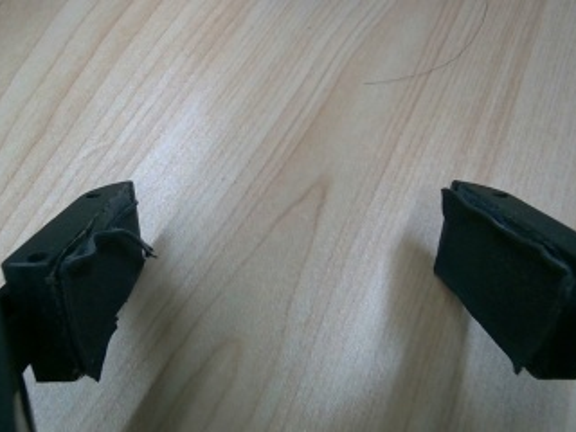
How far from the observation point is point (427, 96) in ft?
0.42

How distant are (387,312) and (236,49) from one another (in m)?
0.10

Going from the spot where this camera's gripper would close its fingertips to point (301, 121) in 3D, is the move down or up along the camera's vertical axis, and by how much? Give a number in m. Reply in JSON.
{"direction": "up", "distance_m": 0.031}

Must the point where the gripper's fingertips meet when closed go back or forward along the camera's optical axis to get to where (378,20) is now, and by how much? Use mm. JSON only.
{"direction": "forward", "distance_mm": 28}

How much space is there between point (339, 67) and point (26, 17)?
0.369ft

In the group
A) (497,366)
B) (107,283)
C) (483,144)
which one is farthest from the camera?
(483,144)

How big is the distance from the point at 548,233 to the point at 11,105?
143 mm

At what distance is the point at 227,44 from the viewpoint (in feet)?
0.43

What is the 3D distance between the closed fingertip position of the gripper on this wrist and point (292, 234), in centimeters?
0.8

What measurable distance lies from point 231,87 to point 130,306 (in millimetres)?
74

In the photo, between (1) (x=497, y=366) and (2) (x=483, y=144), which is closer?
(1) (x=497, y=366)

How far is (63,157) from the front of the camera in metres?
0.11

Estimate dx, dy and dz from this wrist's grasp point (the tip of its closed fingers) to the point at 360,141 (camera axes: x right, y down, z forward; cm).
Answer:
(1.9, -2.4, 0.6)

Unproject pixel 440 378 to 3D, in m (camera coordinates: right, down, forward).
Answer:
(0.035, 0.038, 0.092)

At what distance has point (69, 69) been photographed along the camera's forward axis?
12.4cm

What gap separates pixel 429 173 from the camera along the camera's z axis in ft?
0.38

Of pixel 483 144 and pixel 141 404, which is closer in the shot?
pixel 141 404

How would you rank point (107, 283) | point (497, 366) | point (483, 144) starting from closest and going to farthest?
point (107, 283) < point (497, 366) < point (483, 144)

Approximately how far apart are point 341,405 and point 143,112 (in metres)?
0.10

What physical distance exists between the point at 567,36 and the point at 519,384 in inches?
4.75

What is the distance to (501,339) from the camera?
7.2 cm

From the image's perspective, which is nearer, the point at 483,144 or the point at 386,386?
the point at 386,386

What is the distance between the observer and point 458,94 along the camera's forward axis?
128 mm

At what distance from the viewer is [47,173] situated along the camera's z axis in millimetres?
108

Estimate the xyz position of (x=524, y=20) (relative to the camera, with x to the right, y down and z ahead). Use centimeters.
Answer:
(8.4, -7.0, 14.4)

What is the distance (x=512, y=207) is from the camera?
0.07 m

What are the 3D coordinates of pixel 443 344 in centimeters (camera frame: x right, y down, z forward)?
(3.7, 3.1, 9.5)
